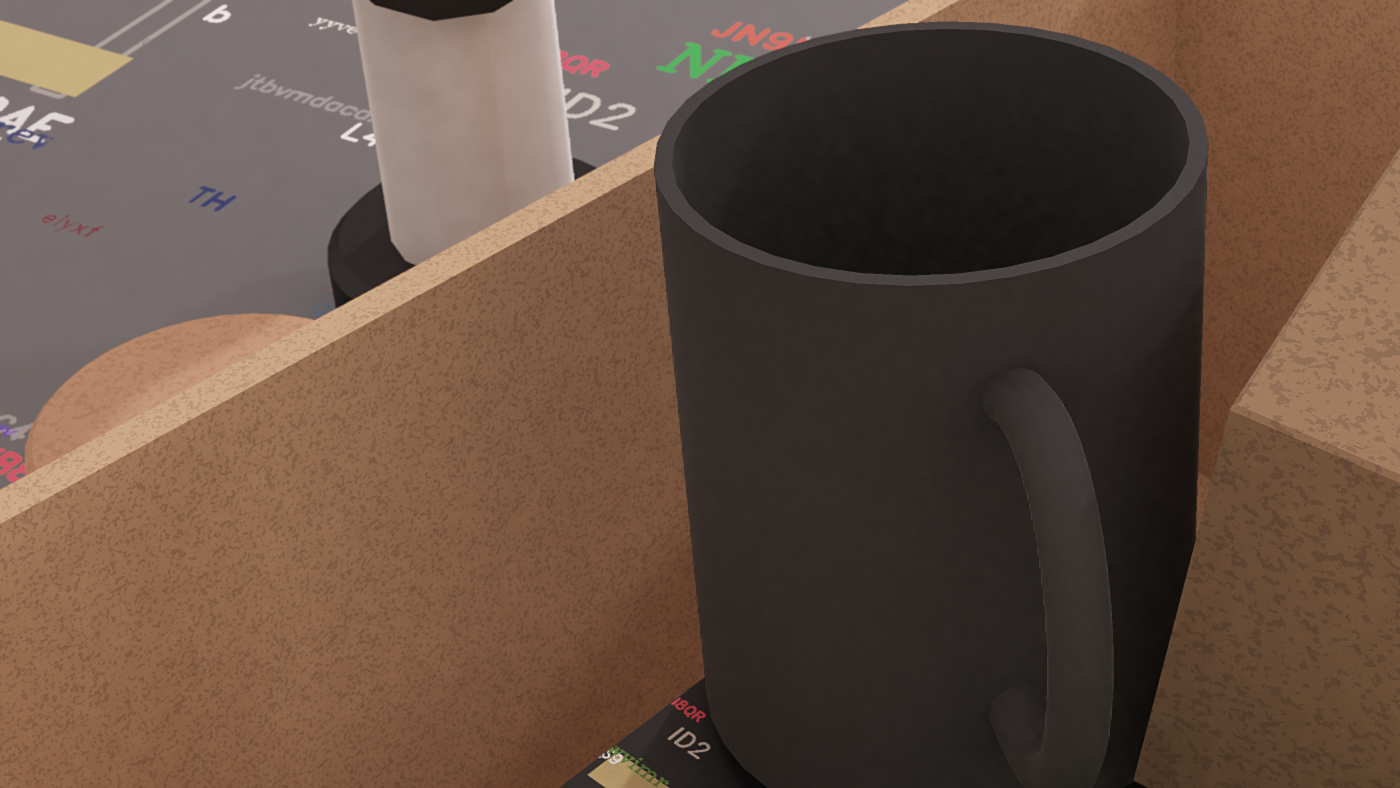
Work out how far pixel (599,741) is from the camera's viewpoint. Answer in centimetres. Round it. Answer: around 58 centimeters
Distance from the mug at pixel (932,398) to pixel (497,26)? Answer in centimetres. Round it. Answer: around 32 centimeters
Report the depth value at the mug at pixel (932,398). Answer in centimetres. Round it. Answer: around 41 centimeters
If you stretched a string from pixel (599,741) straight to pixel (1289,702), how long would it be? Answer in centimetres. Round it. Answer: around 20 centimeters
What's the range from the camera to pixel (147,432)? Answer in centimetres. Round it. Answer: around 46 centimeters
Depth to pixel (497,26), please. Answer in centimetres. Round it. Answer: around 70 centimeters
